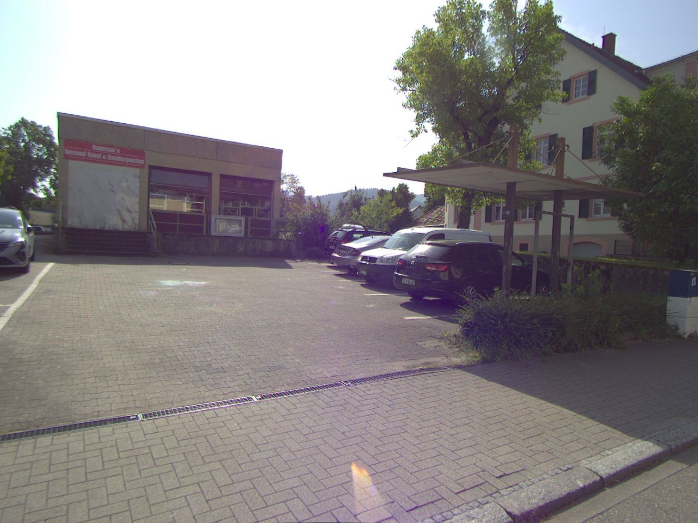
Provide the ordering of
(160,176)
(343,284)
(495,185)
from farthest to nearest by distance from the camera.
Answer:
(160,176) → (343,284) → (495,185)

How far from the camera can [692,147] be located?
875cm

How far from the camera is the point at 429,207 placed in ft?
192

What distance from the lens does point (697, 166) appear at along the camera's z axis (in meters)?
8.63

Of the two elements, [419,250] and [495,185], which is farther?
[495,185]

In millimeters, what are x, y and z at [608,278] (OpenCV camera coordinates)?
(6189, 385, 10588)

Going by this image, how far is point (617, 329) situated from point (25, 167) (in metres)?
74.0

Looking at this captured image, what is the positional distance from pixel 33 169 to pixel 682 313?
255ft

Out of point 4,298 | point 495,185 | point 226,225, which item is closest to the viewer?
point 4,298

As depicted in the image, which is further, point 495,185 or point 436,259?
point 495,185

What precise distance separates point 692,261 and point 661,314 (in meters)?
1.93

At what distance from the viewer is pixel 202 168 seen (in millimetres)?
20161

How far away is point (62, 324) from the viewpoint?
556cm

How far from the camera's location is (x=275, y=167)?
2201cm

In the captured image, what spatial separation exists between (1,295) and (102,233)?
30.8ft

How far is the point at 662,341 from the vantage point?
7.24 meters

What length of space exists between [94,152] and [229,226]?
618 centimetres

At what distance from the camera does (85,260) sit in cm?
1169

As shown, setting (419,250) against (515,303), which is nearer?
(515,303)

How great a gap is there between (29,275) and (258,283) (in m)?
4.85

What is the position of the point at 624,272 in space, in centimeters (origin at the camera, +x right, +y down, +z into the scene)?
(635, 24, 1026)

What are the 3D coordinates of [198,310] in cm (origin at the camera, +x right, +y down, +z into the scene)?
(-248, 77, 693)

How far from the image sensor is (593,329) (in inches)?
283
